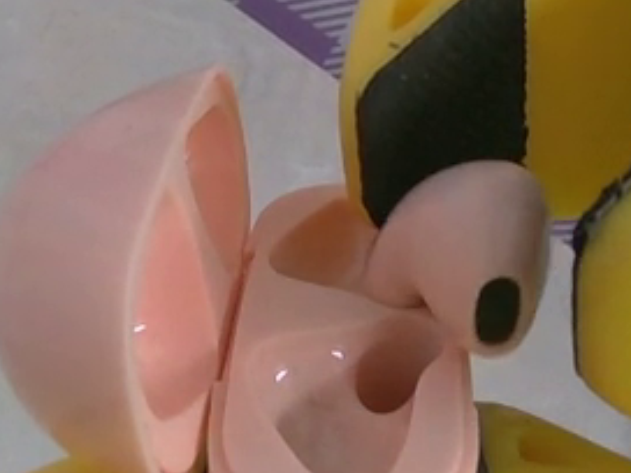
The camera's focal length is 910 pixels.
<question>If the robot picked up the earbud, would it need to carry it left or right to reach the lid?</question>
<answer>left</answer>
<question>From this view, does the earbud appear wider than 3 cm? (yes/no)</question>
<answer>No</answer>
